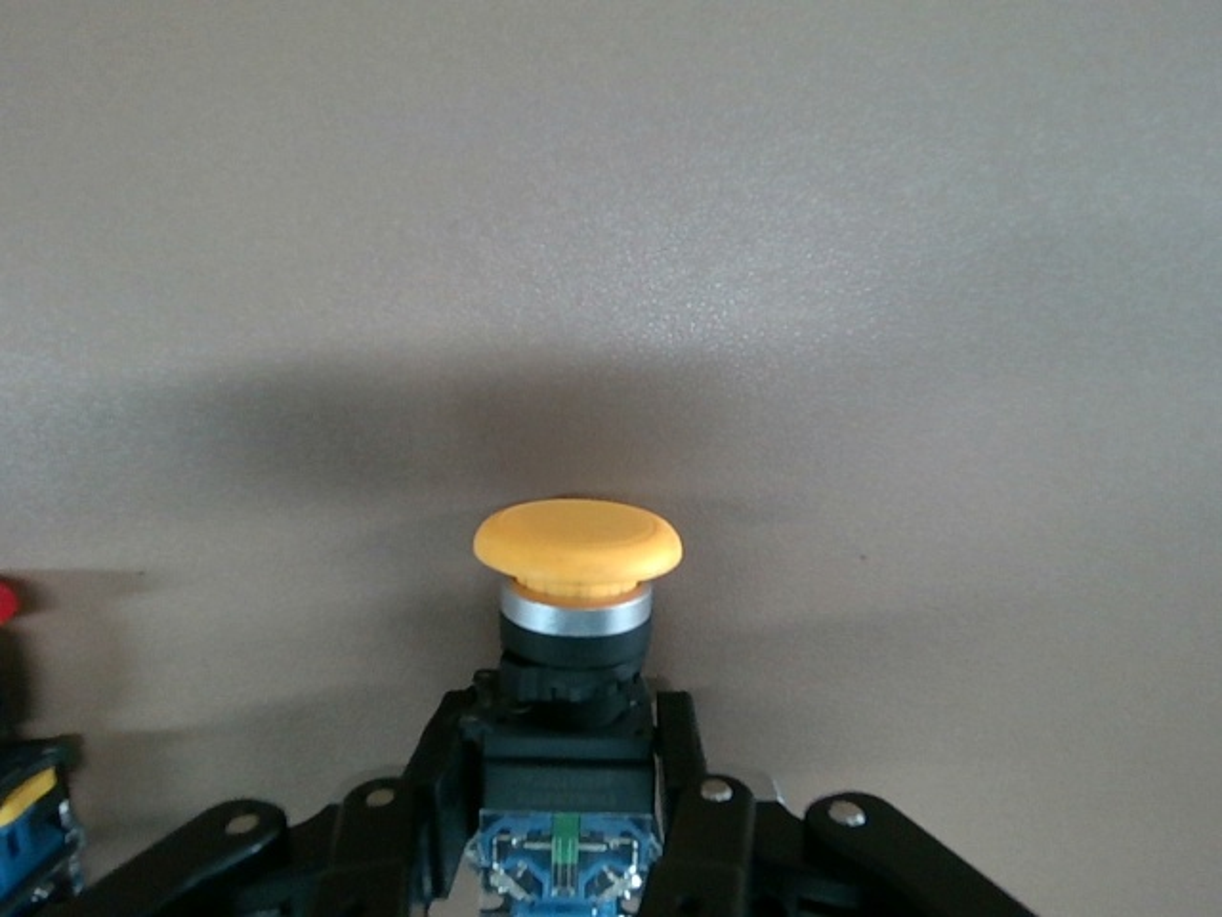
Query: How far is the yellow button at (579, 553) from me, looking through this camera, in inches?
Result: approx. 5.4in
Query: What is the length of the yellow button at (579, 553) at its widest or tallest, whichever is longer, in inches?
Result: approx. 1.6in
